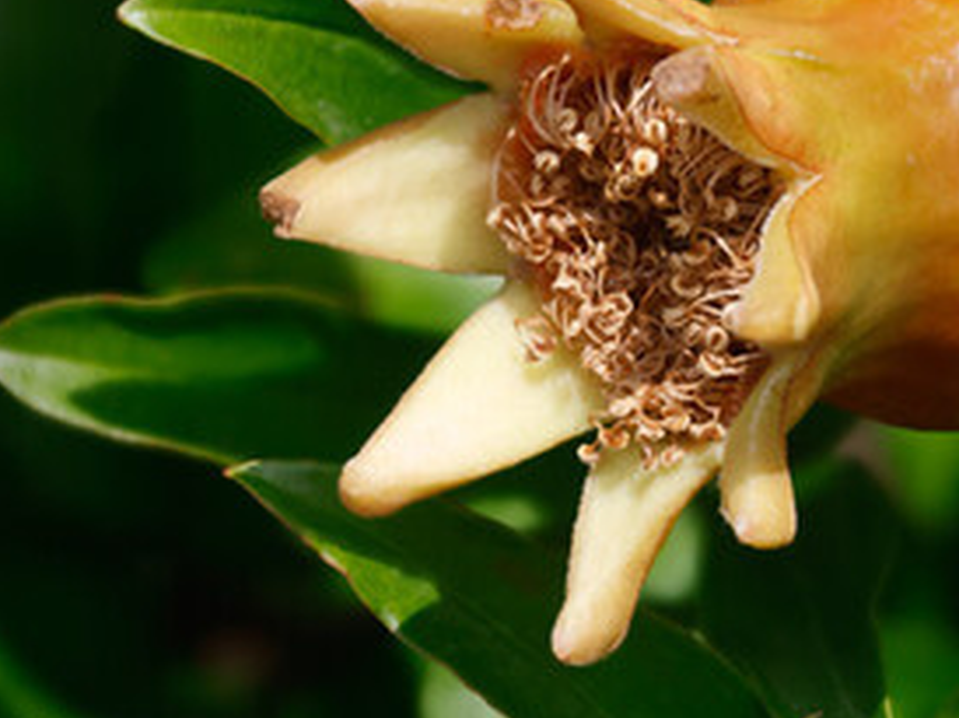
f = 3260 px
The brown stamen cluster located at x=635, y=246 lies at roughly 20cm from the camera.
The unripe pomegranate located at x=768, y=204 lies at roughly 19cm from the camera.
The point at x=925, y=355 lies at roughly 19cm from the camera.
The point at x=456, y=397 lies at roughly 19cm from the camera.
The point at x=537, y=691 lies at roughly 21cm from the camera.
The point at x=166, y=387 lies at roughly 23cm from the camera.
